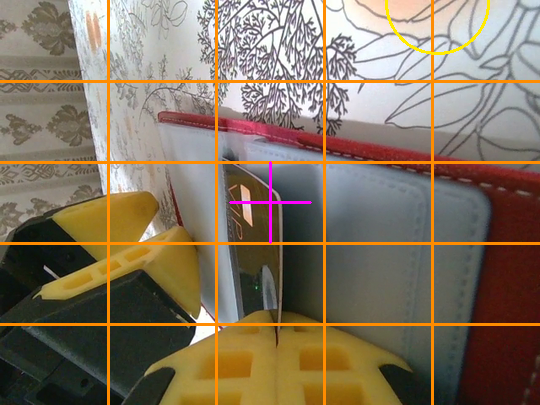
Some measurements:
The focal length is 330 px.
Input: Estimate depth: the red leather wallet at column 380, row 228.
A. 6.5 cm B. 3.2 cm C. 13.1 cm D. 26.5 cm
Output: A
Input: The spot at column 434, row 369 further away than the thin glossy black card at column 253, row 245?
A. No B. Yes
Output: A
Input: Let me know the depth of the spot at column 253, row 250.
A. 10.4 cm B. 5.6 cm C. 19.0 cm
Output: A
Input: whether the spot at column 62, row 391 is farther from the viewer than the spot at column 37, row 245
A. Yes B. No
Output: B
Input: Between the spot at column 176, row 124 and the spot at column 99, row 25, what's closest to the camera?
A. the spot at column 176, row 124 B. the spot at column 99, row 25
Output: A
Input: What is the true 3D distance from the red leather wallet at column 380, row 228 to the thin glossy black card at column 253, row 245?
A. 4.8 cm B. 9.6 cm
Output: A
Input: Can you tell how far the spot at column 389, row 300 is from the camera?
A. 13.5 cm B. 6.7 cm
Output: B
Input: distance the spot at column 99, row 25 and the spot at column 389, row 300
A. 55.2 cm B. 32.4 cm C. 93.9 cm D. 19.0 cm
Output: B
